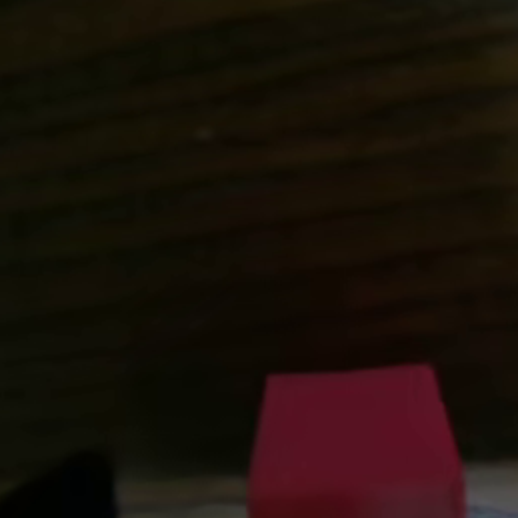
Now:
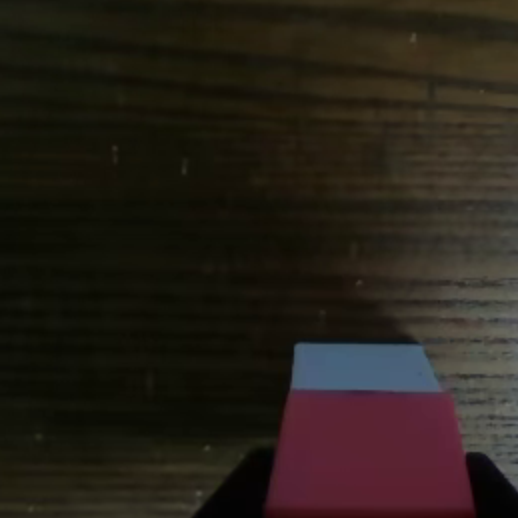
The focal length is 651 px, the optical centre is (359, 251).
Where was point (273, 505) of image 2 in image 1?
on the gripper
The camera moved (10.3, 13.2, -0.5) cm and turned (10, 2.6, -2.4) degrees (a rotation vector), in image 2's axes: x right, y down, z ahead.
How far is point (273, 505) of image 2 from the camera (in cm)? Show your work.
Same point in image 1: it moves with the camera, so can't triangulate
Depth: about 7.7 cm
